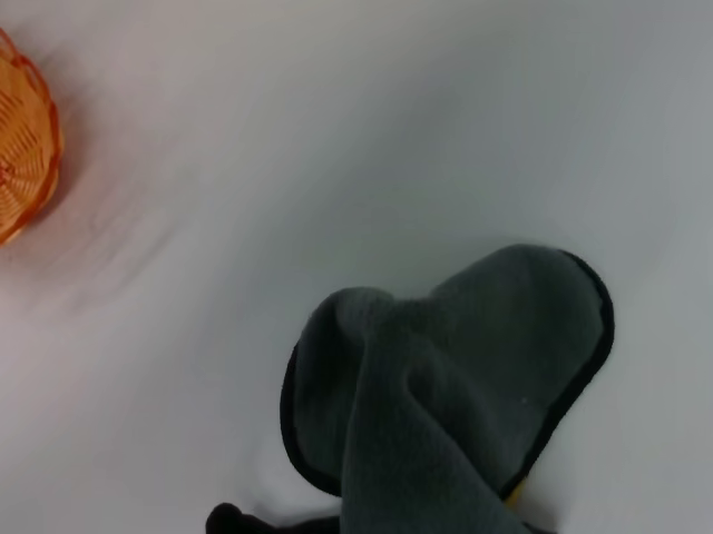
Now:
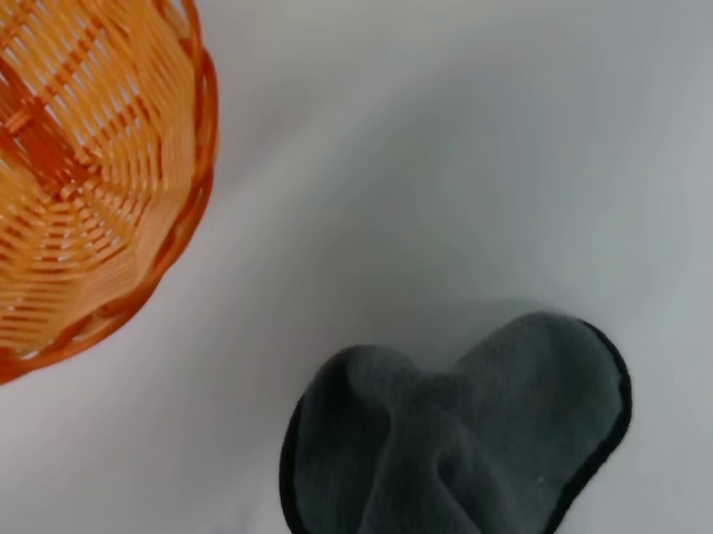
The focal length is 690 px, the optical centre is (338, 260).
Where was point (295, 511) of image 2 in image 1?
[297, 448]
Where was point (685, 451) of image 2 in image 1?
[671, 369]
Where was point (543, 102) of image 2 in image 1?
[513, 40]
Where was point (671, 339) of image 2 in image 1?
[652, 263]
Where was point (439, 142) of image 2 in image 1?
[414, 87]
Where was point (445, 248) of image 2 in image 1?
[425, 190]
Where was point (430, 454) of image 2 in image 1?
[400, 372]
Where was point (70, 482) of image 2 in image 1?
[86, 434]
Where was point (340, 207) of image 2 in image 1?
[321, 158]
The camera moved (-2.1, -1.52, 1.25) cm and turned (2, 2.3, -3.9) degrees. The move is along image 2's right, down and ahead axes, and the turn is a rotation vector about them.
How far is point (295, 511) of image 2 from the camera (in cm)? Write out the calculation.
In image 1: (297, 448)
Lens distortion: small
Without the rotation = (297, 448) rotated by (-2, -2.3, 3.9) degrees = (255, 471)
Parallax in x = 255 − 295 = -40 px
Pixels from centre = 255 − 338 = -83 px
Depth = (focal length × move right − pixels from centre × move ahead) / parallax = (690 × (-2.1) − (-83) × 1.25) / (-40) = (-1449 − (-103.75)) / (-40) = -1345.25 / (-40) = 33.6 cm
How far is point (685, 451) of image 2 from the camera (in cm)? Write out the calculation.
In image 1: (671, 369)
Lens distortion: small
Without the rotation = (671, 369) rotated by (-2, -2.3, 3.9) degrees = (631, 413)
Parallax in x = 631 − 685 = -54 px
Pixels from centre = 631 − 338 = 293 px
Depth = (focal length × move right − pixels from centre × move ahead) / parallax = (690 × (-2.1) − 293 × 1.25) / (-54) = (-1449 − 366.25) / (-54) = -1815.25 / (-54) = 33.6 cm
